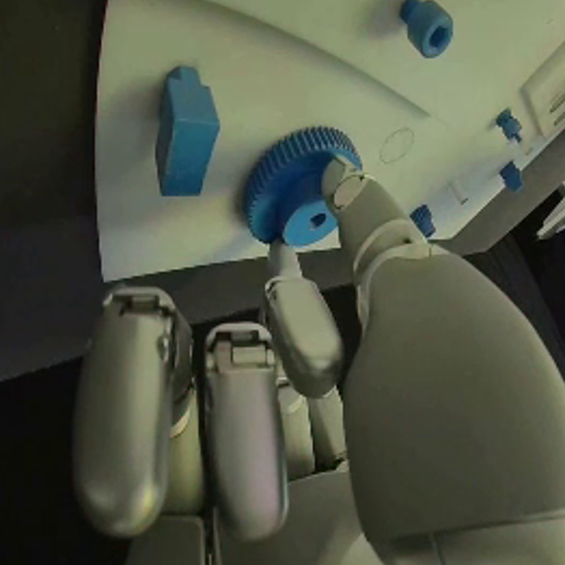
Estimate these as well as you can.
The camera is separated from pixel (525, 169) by 0.262 m.
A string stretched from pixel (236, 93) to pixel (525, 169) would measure 0.358 m.
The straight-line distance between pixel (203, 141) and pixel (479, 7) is 0.105 m.
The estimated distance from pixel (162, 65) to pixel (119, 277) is 0.092 m.
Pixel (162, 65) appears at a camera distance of 0.075 m.
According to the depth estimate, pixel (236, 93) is 0.092 m from the camera.
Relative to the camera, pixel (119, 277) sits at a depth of 0.140 m.
